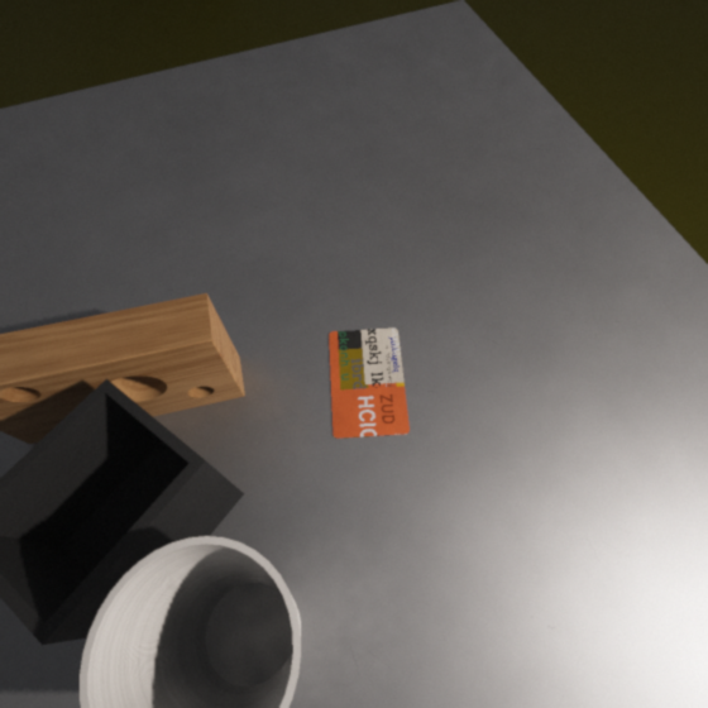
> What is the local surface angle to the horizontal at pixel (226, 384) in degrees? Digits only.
90
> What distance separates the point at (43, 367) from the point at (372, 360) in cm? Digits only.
20.9
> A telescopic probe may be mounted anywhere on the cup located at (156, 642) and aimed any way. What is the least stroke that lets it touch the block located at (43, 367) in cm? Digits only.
11.0
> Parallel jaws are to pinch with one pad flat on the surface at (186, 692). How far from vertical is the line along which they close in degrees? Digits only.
83
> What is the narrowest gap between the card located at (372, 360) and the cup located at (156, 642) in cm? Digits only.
9.7
